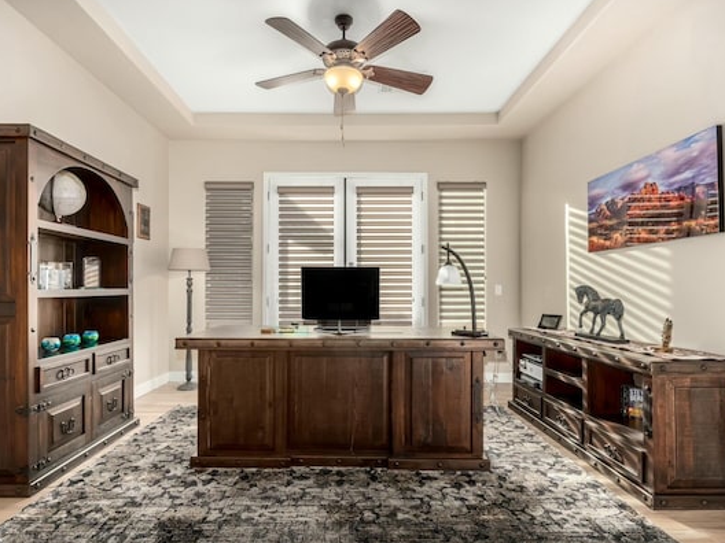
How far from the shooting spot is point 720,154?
9.04ft

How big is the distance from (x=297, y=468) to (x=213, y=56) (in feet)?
11.2

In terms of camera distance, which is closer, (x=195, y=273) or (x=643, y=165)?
(x=643, y=165)

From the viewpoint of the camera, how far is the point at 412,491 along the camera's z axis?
2.69m

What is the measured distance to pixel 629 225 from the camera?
362 cm

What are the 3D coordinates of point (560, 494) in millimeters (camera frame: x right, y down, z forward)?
(1124, 1270, 2708)

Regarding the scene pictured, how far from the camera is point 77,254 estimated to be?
3778mm

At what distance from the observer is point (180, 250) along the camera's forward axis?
5213mm

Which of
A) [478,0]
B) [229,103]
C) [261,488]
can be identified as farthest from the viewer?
[229,103]

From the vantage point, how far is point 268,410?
118 inches

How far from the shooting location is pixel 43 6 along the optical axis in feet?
9.83

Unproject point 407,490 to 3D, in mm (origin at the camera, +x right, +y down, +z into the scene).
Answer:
(254, 1261, 2708)

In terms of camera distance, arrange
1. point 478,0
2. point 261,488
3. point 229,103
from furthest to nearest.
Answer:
point 229,103, point 478,0, point 261,488

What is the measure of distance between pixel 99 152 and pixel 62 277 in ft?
5.10

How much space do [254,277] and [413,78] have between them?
3.20 m

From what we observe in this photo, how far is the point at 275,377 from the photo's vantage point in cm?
300

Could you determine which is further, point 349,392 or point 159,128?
point 159,128

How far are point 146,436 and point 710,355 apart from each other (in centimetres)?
386

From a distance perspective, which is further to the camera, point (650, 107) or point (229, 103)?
point (229, 103)

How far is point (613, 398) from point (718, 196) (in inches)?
56.5

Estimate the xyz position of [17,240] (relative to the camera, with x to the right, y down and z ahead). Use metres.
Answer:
(-1.95, -0.17, 2.59)

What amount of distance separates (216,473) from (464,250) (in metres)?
4.00

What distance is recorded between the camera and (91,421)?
128 inches
